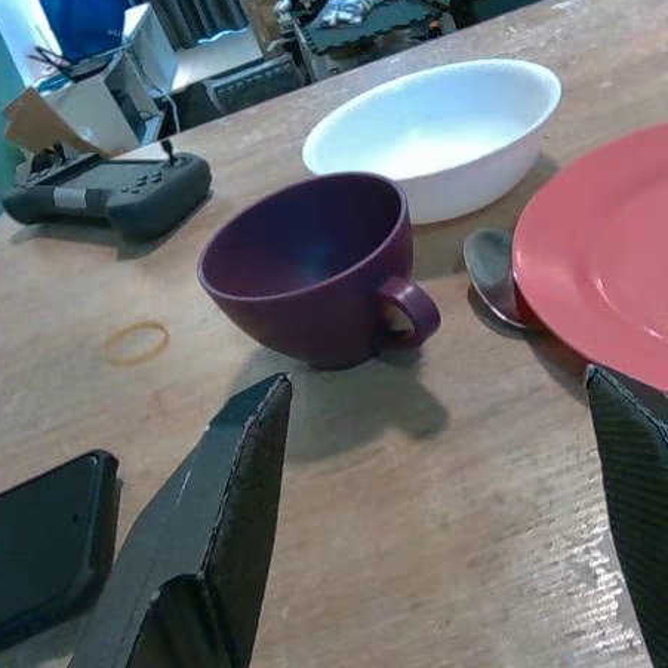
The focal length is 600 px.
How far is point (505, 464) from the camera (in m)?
0.219
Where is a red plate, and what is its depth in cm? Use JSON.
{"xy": [642, 267], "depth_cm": 26.8}
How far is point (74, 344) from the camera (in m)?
0.384
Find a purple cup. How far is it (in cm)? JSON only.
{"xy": [305, 268], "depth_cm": 31.4}
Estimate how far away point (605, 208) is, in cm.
30.4
